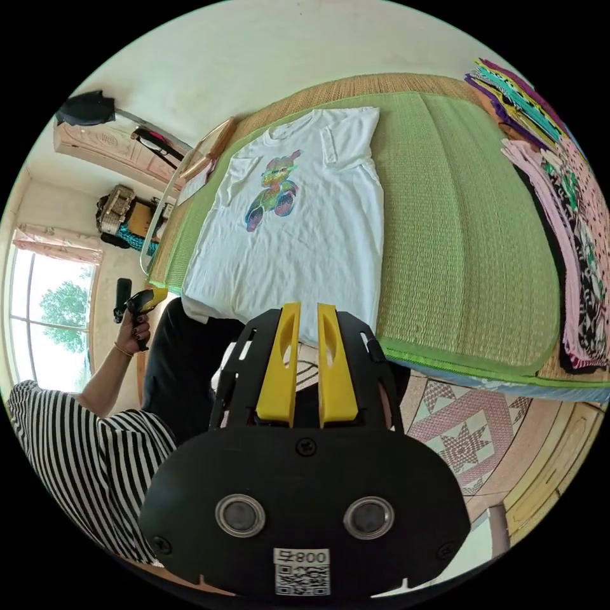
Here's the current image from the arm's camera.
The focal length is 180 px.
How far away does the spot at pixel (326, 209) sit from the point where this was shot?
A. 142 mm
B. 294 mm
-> B.
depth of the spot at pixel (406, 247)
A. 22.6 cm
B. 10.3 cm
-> A.
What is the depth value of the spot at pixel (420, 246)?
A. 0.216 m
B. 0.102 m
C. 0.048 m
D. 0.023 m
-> A.
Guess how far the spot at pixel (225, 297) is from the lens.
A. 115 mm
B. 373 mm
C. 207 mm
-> B.
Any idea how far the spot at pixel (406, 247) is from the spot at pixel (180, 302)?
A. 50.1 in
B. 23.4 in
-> B.
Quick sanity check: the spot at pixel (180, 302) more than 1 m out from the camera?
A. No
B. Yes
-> A.
